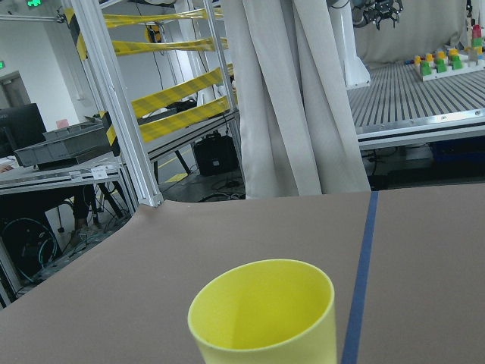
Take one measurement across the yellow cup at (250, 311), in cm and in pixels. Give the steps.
True span ≈ 7.6 cm
Opposite edges: (189, 311), (334, 311)
Span in pixels = 334 - 189 = 145 px
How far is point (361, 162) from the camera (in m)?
1.013
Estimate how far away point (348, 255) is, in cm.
36.5
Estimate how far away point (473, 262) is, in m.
0.311
